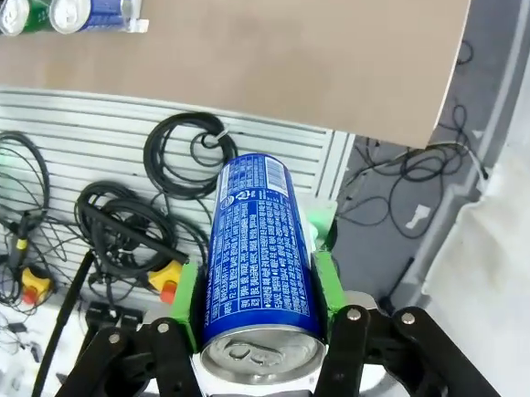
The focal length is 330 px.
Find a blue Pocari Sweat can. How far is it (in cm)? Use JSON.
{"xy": [260, 333], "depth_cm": 10.3}
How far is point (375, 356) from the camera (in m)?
0.096
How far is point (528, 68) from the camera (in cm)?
129.0
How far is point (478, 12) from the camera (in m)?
1.203
